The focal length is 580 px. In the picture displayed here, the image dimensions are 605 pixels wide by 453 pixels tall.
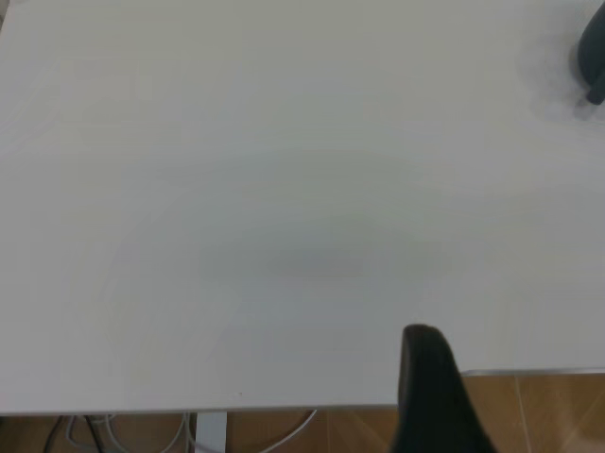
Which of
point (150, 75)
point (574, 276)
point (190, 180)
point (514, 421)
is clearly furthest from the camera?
point (514, 421)

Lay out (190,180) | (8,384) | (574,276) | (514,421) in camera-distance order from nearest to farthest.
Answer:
(8,384), (574,276), (190,180), (514,421)

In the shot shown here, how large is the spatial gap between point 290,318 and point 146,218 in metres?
0.15

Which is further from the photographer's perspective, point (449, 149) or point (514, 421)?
point (514, 421)

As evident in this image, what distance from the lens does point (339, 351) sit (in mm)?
438

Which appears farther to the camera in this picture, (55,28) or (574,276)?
(55,28)

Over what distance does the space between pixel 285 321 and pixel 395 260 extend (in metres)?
0.10

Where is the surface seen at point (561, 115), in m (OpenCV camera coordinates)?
(0.226, -0.106, 0.525)

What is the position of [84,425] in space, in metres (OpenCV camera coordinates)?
(-0.433, 0.372, 1.130)

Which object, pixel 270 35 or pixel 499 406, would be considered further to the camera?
pixel 499 406

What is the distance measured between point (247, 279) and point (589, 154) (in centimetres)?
31.5

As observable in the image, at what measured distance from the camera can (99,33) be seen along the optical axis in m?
0.56

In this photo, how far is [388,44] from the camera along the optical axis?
560 millimetres

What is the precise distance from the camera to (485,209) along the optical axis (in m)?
0.49

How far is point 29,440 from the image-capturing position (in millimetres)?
1120

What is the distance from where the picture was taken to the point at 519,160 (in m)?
0.51

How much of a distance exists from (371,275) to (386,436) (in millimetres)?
746

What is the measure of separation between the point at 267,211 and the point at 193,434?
76.4 cm

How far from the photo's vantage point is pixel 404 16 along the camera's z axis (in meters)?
0.57

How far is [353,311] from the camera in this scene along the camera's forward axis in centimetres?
45.1

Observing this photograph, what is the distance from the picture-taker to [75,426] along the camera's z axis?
113.0cm

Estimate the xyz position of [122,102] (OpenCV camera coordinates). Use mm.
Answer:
(-170, -120, 532)

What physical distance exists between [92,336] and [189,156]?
17.1 cm
